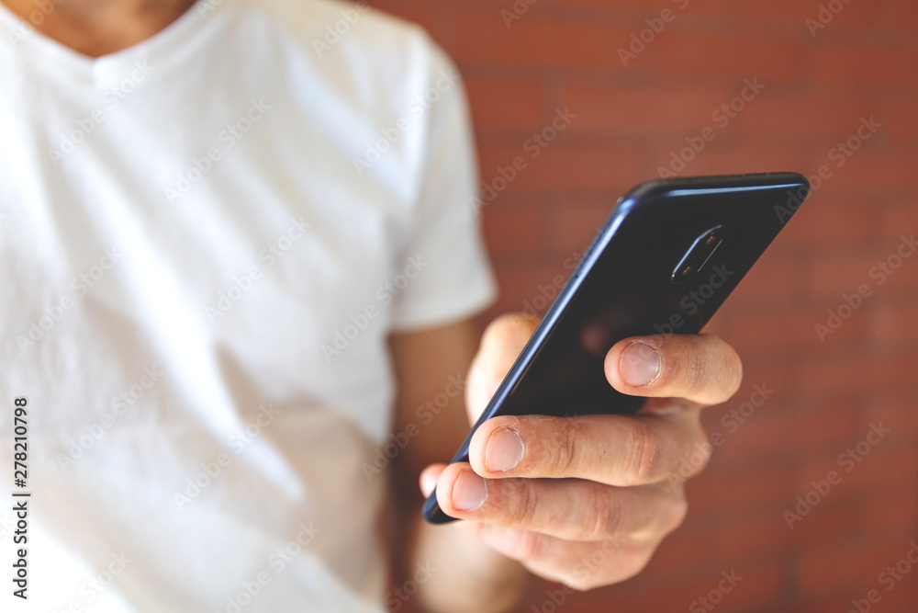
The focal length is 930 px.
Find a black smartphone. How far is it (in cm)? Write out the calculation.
Location: (641, 289)
Edges: (426, 501), (795, 173)
Size in pixels = √((795 − 426)² + (501 − 173)²) = 494 px
Actual size ≈ 14.5 cm
Depth = focal length × actual size ÷ size in pixels = 930 × 14.5 ÷ 494 = 27.3 cm
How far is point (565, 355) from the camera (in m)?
0.29
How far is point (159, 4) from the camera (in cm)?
38.1
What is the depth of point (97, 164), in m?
0.37
